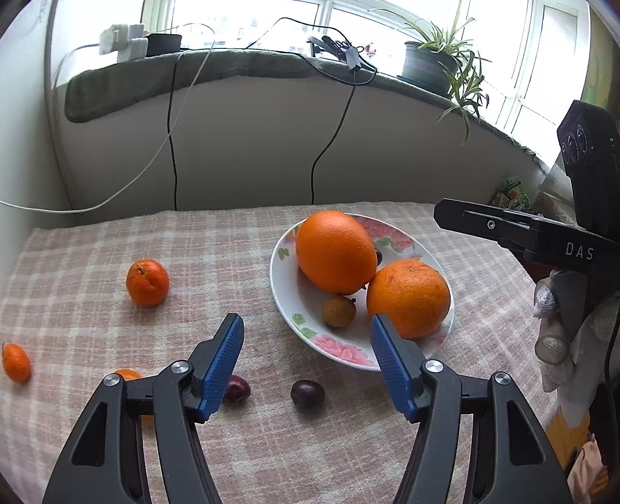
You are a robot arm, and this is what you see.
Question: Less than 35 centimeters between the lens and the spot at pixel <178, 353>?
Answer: Yes

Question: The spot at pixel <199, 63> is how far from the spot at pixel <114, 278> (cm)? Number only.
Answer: 30.4

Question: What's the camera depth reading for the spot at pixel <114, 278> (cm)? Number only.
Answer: 19.5

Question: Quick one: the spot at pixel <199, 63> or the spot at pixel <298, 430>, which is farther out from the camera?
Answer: spot at pixel <199, 63>

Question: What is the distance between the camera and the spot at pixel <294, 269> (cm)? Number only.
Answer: 22.3

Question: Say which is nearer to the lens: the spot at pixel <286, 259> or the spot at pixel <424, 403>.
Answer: spot at pixel <424, 403>

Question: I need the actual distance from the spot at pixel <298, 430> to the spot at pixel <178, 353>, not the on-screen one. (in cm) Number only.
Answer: 10.8

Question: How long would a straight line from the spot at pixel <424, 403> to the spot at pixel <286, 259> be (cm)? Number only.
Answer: 17.5

